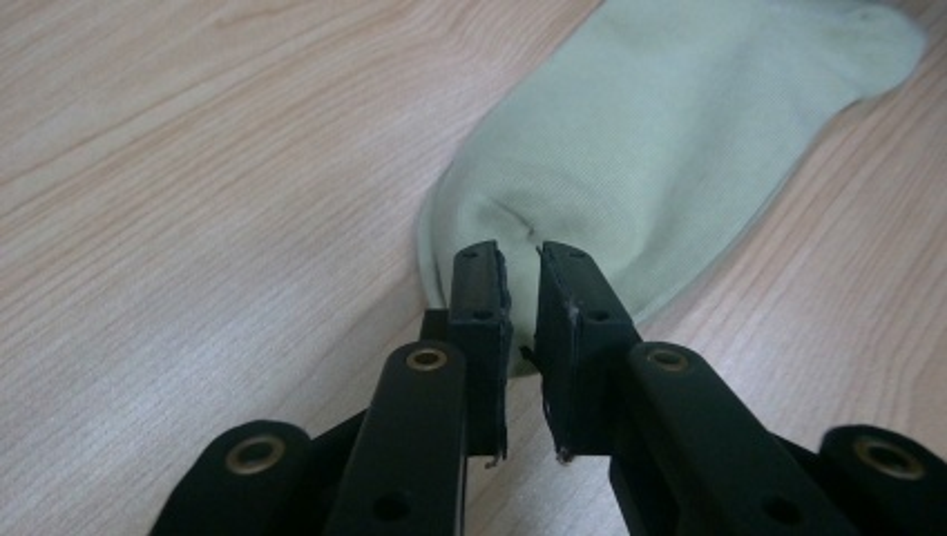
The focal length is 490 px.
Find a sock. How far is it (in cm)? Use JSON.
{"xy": [626, 161], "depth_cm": 13.1}
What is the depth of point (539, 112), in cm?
13.6
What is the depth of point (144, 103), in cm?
13.7
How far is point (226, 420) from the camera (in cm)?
11.2
